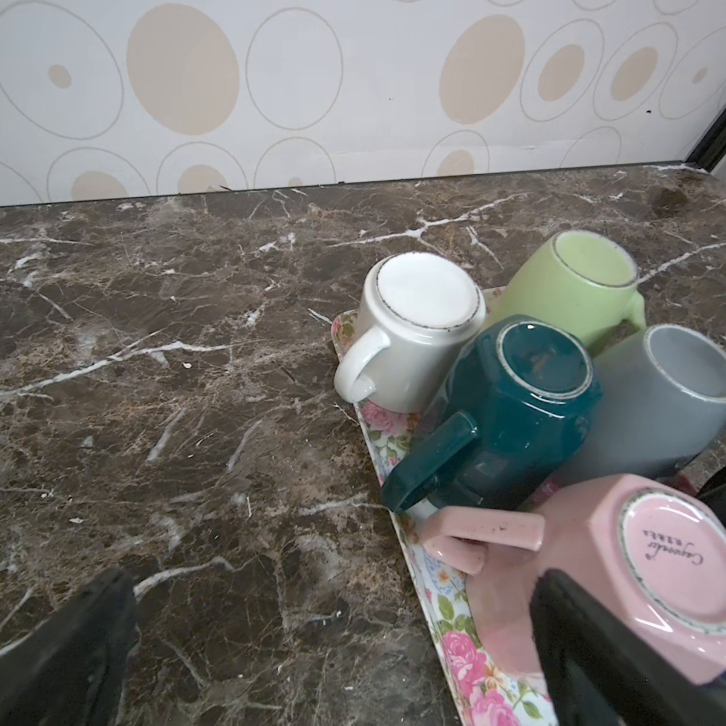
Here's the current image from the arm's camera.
### Which is it for the green mug at pixel [573, 285] to reach the pink mug at pixel [633, 538]: farther from the camera, or closer to it?
Closer

### The white mug at pixel [423, 306] must be brought in line with the gripper. Does it move left or right in the image?
Left

### With respect to the picture, does the dark teal mug at pixel [504, 425] head down or up to reach the green mug at pixel [573, 285]?
Up

### If the goal is to move the gripper toward the floral tray at pixel [496, 699], is the correct sideways direction left or right?
Right

### For reaching the pink mug at pixel [633, 538], does the dark teal mug at pixel [504, 425] go up or down in the picture?
Down

